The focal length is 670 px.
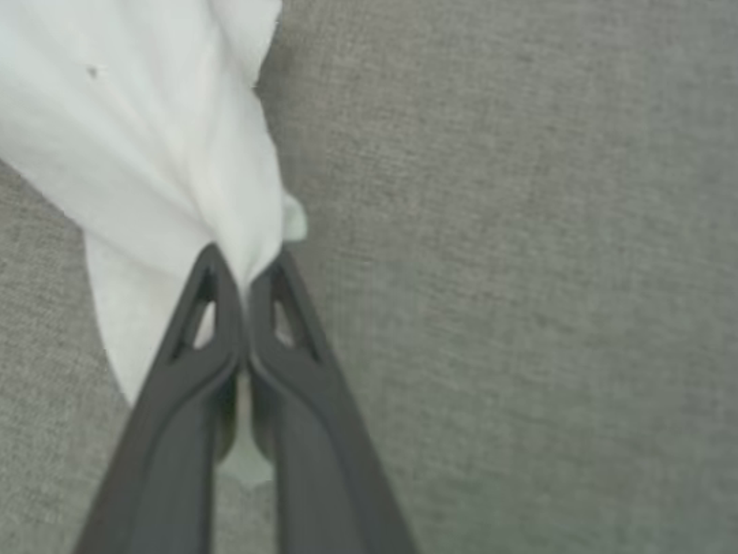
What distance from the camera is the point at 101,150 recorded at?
11.7 centimetres

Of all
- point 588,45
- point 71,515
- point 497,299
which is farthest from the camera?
point 588,45

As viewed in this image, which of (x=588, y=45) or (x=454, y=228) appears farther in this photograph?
(x=588, y=45)

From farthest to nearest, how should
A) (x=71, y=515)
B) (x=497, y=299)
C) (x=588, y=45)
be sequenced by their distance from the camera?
1. (x=588, y=45)
2. (x=497, y=299)
3. (x=71, y=515)

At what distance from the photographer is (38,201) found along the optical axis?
15.2 cm

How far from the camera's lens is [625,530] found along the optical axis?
14.3 cm

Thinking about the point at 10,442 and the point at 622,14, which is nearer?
the point at 10,442

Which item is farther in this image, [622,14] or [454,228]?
[622,14]

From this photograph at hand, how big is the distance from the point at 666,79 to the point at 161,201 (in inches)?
5.37

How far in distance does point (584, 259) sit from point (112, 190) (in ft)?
0.34

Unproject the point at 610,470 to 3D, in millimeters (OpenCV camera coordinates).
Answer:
(47, 38, 147)

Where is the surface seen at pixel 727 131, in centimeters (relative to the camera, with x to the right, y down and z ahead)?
(8.7, -3.6, 17.9)

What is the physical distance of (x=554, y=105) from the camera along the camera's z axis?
17.6cm

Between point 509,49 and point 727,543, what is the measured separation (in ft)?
0.40

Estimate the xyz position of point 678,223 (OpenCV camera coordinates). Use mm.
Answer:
(70, -13, 168)

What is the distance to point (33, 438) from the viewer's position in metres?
0.14

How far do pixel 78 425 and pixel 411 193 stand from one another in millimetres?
93

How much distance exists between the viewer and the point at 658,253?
164 millimetres

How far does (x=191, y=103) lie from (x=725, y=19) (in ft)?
0.51

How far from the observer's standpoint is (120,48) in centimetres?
12.0

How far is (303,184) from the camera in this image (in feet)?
0.52

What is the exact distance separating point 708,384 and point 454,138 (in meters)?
0.08

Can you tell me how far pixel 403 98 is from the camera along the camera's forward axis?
17.2cm
